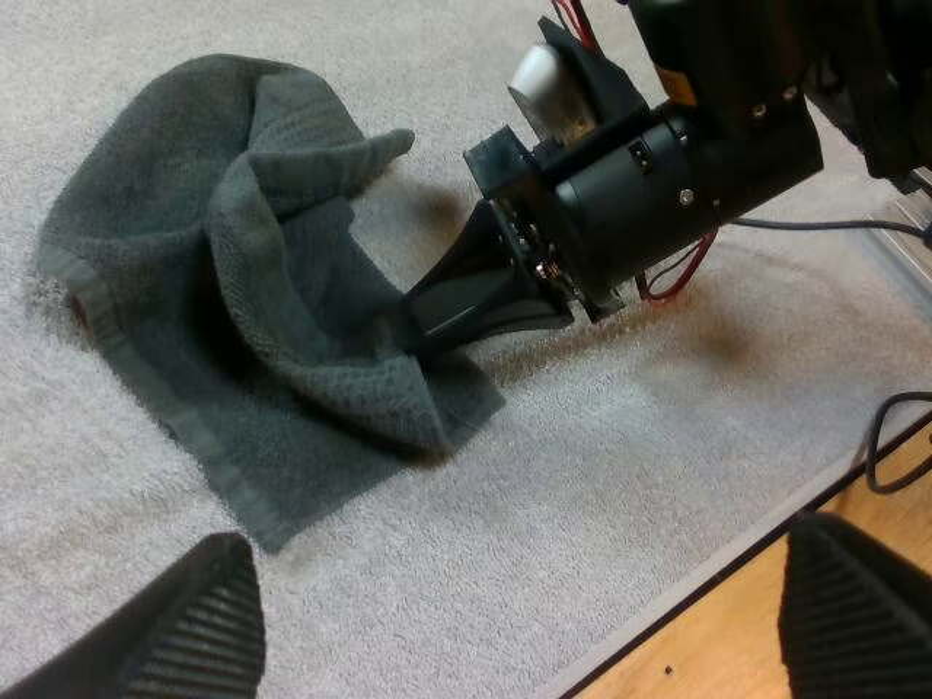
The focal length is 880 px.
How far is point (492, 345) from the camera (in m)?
0.449
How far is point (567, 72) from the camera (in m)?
0.372
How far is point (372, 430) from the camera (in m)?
0.399
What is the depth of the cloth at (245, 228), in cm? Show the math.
Actual span ≈ 22.1 cm
Endpoints: (145, 89), (411, 456)
Span in the image = √((411 - 145)² + (456 - 89)²) = 453 px
Depth = focal length × actual span / span in the image = 880 × 22.1 / 453 = 42.9 cm
